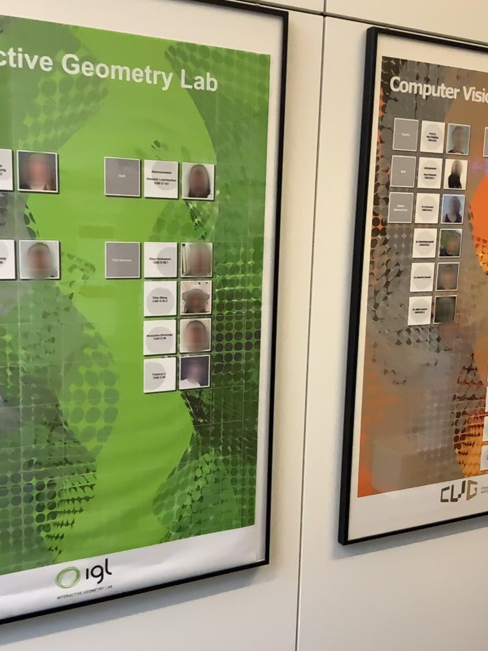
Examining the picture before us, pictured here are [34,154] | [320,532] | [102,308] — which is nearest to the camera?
[34,154]

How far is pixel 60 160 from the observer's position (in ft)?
4.38

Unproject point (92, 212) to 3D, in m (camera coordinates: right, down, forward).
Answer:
(-0.31, -0.23, 1.38)

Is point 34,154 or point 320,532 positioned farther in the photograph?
point 320,532

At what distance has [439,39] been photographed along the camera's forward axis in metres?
1.73

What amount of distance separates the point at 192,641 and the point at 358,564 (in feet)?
1.65

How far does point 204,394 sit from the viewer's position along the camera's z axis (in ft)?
5.10

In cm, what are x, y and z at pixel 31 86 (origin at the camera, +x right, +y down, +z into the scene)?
(-40, -45, 129)

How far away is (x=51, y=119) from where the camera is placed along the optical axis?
131cm

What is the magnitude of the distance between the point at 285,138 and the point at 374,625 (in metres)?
1.36

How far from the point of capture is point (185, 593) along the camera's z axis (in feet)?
5.37

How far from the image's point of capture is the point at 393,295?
177cm

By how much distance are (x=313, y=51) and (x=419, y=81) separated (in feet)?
1.01

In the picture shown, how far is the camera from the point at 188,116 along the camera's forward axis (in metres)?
1.44

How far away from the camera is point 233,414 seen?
1595 millimetres

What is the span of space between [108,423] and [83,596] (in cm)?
39

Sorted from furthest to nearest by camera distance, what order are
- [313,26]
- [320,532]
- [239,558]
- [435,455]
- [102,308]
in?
[435,455], [320,532], [239,558], [313,26], [102,308]

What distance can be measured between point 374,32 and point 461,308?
75 cm

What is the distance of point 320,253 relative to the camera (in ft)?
5.47

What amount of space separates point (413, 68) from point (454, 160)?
263mm

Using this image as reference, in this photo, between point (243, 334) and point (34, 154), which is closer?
point (34, 154)

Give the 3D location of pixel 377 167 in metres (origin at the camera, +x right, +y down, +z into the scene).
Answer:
(0.33, -0.39, 1.68)

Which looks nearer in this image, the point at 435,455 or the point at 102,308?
the point at 102,308
